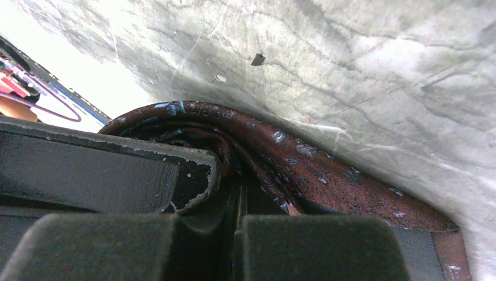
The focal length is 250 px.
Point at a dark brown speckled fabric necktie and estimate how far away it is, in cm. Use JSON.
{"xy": [302, 175], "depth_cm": 10.0}
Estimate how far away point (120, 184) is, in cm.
7.9
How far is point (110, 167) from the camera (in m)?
0.080
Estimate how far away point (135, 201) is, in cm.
7.9
